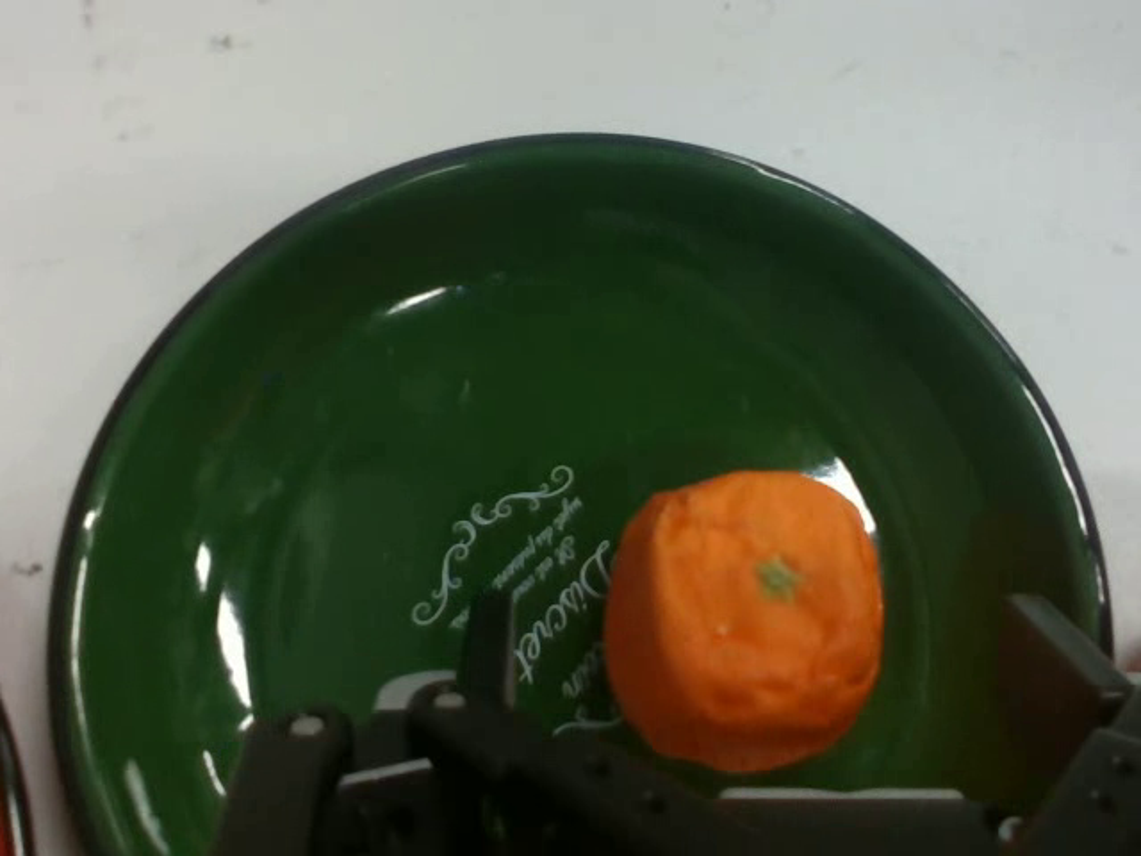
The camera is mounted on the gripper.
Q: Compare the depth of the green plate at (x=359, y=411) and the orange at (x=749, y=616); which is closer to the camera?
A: the orange
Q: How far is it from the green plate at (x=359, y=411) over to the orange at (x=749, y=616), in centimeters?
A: 11.1 cm
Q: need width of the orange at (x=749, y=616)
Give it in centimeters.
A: 6.0 cm
